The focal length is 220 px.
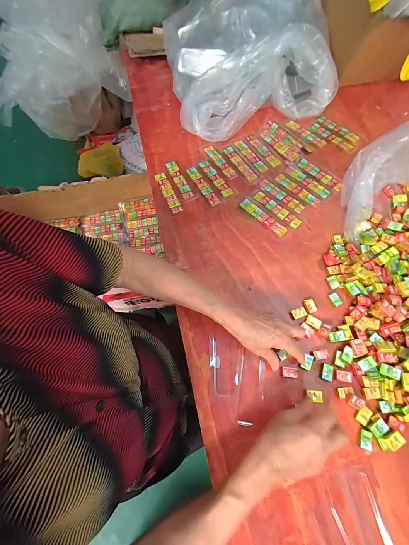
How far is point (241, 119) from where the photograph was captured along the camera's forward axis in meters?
0.556

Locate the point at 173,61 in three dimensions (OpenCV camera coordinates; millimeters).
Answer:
(-96, -653, 689)

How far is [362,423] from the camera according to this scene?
34.8 cm

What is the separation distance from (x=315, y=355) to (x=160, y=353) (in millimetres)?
283

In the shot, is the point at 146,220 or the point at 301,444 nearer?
the point at 301,444

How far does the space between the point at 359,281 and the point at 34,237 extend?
514 mm

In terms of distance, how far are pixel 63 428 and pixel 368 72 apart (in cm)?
101.6

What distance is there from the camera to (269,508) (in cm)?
31.8

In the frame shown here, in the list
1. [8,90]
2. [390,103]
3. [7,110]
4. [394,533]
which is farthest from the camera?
[7,110]

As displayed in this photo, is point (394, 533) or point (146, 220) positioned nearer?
point (394, 533)

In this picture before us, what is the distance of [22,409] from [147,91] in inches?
32.01

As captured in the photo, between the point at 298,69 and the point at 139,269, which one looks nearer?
the point at 139,269

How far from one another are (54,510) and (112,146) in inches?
60.03

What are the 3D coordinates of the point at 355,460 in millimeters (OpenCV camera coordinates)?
(227, 283, 335)

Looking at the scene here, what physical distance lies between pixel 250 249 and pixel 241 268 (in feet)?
0.159

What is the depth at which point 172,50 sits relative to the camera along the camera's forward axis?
0.668 metres

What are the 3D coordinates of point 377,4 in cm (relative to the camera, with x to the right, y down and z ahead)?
(33.9, -52.6, 43.6)

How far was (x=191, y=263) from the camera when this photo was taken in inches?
18.06

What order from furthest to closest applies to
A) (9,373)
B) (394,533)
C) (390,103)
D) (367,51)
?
(390,103) > (367,51) > (394,533) > (9,373)

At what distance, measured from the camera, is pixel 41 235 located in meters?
0.230

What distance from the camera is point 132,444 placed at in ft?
0.949

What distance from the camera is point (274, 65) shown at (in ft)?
1.675

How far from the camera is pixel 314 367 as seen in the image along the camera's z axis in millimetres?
386
